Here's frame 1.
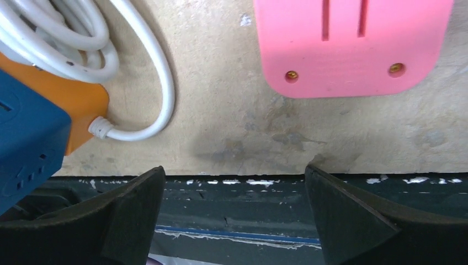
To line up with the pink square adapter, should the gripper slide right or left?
Right.
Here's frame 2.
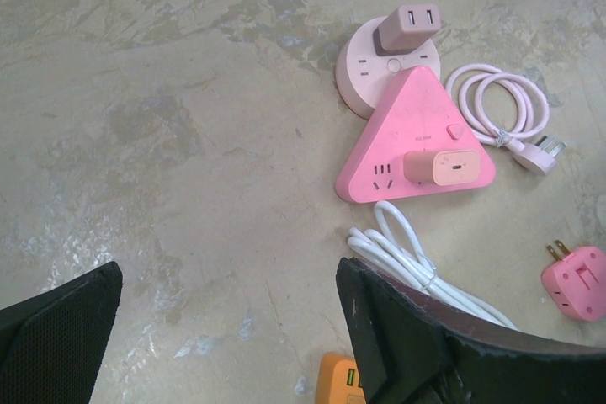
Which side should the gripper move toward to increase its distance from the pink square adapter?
Left.
